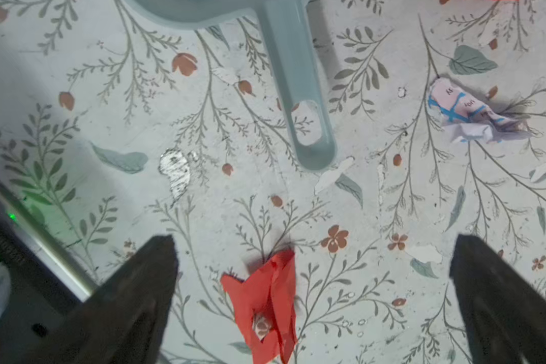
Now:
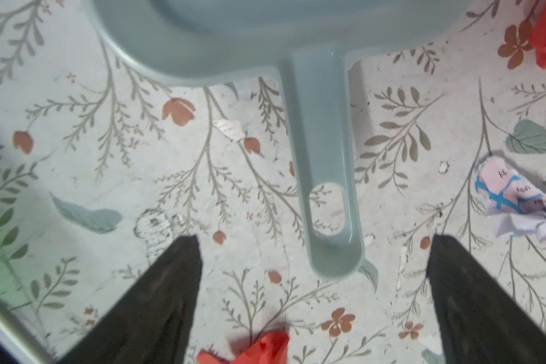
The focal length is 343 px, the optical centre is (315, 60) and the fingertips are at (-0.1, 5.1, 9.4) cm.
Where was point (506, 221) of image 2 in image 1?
[457, 130]
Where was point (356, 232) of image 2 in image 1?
[331, 138]
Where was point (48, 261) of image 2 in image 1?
[92, 202]
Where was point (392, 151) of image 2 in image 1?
[358, 82]
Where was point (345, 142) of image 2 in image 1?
[313, 65]
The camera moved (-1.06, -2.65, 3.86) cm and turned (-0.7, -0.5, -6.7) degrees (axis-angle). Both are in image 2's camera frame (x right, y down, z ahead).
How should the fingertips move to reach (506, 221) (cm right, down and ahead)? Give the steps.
Match in image 1: (457, 130)
Lens distortion: small
Corrected for the turn = (457, 130) rotated by (0.7, 0.5, 6.7) degrees = (451, 142)
Parallax in y = 142 − 221 = -79 px
Pixels from centre = 142 − 60 = 82 px
Depth = (focal length × move down − pixels from centre × move ahead) / parallax = (343 × (-2.65) − 82 × 3.86) / (-79) = (-908.95 − 316.52) / (-79) = -1225.47 / (-79) = 15.5 cm
Right of the camera ≈ 8.7 cm
Down from the camera ≈ 6.9 cm
From the fingertips = (right, down, depth) − fingertips = (8.7, 6.9, 15.5) − (-0.1, 5.1, 9.4) = (8.8, 1.8, 6.1) cm
Between the fingers? no
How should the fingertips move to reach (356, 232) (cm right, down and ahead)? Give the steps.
Match in image 1: (331, 138)
Lens distortion: small
Corrected for the turn = (331, 138) rotated by (0.7, 0.5, 6.7) degrees = (325, 135)
Parallax in y = 135 − 232 = -97 px
Pixels from centre = 135 − 60 = 75 px
Depth = (focal length × move down − pixels from centre × move ahead) / parallax = (343 × (-2.65) − 75 × 3.86) / (-97) = (-908.95 − 289.5) / (-97) = -1198.45 / (-97) = 12.4 cm
Right of the camera ≈ 1.5 cm
Down from the camera ≈ 5.8 cm
From the fingertips = (right, down, depth) − fingertips = (1.5, 5.8, 12.4) − (-0.1, 5.1, 9.4) = (1.6, 0.7, 3.0) cm
Between the fingers? no
